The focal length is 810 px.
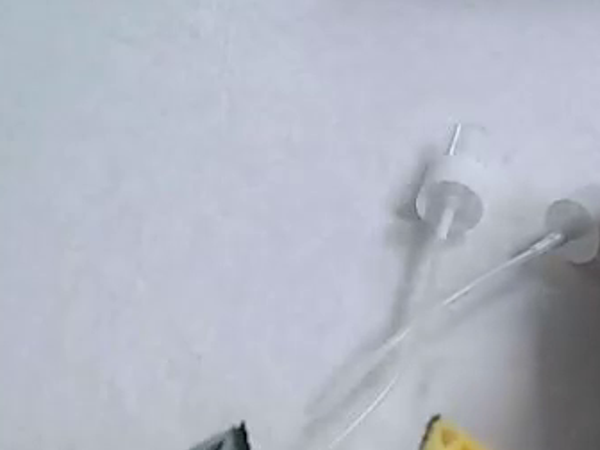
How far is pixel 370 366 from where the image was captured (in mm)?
236

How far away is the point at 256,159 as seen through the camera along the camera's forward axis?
290mm

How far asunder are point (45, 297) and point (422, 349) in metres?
0.117

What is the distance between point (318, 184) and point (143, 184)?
0.061 meters

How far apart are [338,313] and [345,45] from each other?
5.09 inches

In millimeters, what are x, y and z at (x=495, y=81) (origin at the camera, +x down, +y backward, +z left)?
(-55, -317, -75)

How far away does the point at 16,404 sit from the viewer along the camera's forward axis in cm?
22.6

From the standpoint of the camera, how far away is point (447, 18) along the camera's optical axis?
1.121ft

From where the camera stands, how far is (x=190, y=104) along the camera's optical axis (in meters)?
0.309

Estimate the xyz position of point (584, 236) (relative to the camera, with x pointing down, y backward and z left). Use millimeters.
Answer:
(4, -256, -89)

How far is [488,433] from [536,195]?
9.3 cm

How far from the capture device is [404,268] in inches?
10.21

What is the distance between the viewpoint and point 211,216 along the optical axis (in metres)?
0.273

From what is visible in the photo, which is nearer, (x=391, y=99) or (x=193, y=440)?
(x=193, y=440)

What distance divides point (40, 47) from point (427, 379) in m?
0.207

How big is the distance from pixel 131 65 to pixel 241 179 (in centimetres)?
7.6

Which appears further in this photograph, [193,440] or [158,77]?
[158,77]

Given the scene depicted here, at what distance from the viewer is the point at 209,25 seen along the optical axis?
339mm

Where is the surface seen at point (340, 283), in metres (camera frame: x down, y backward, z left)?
(0.018, -0.255, -0.013)

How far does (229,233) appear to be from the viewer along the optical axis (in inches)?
10.57
